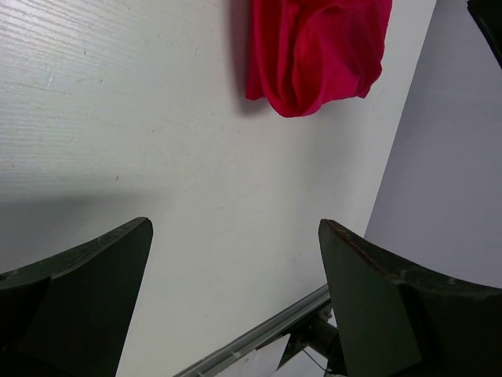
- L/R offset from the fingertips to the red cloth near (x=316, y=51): Right 6.9cm.
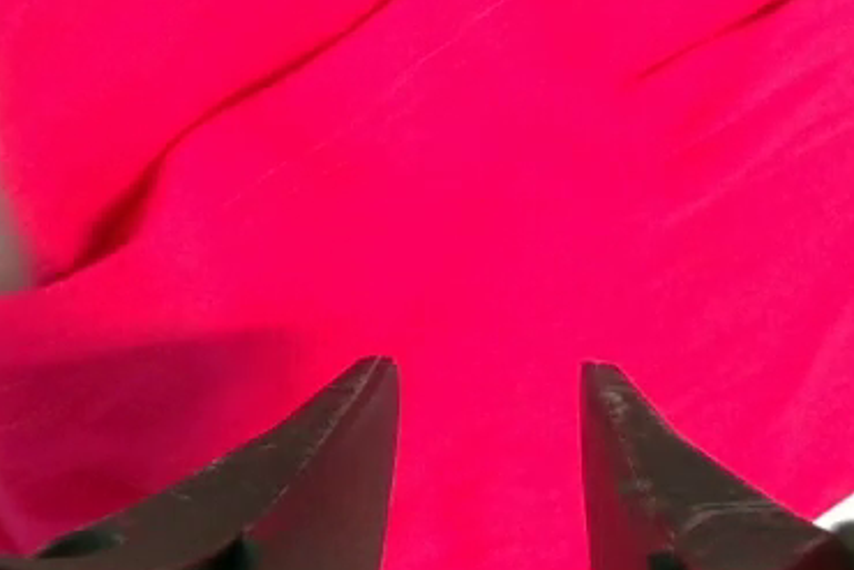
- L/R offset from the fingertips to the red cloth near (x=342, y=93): Left 3.4cm.
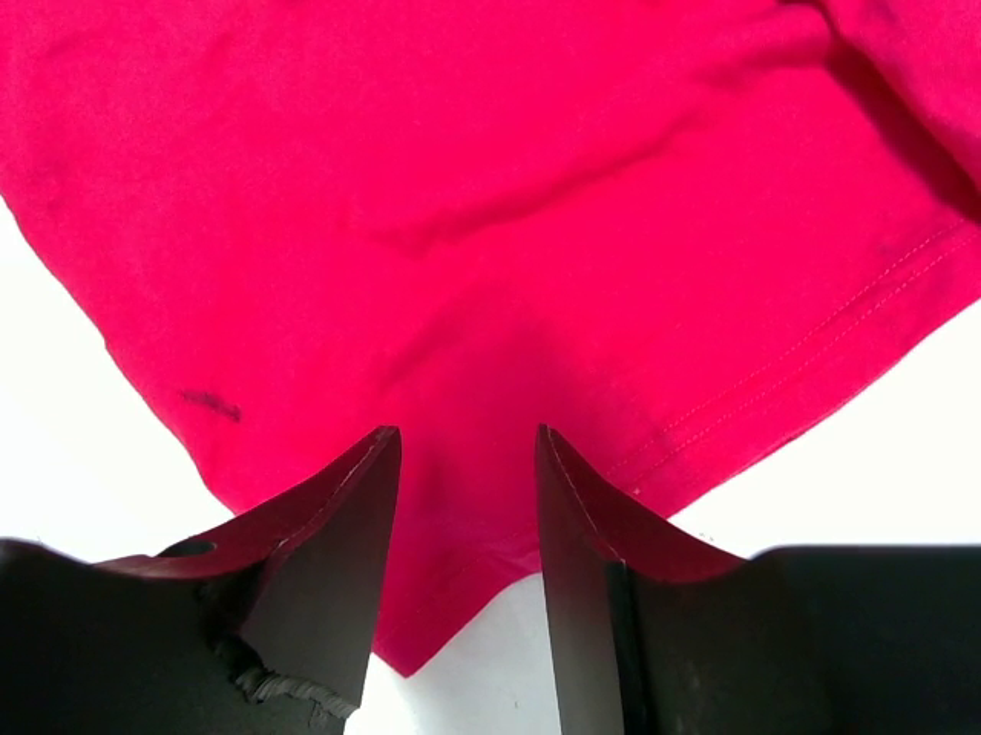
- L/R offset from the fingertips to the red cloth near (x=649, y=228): Right 5.4cm.
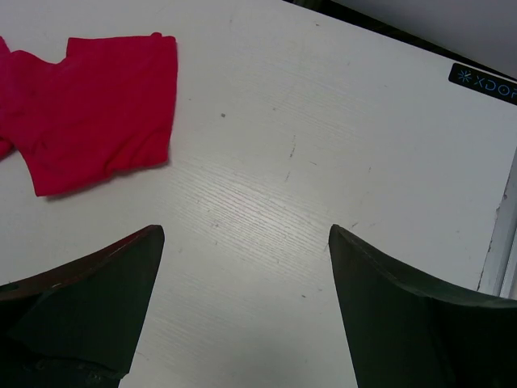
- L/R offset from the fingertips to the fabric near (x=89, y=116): Left 23.4cm.
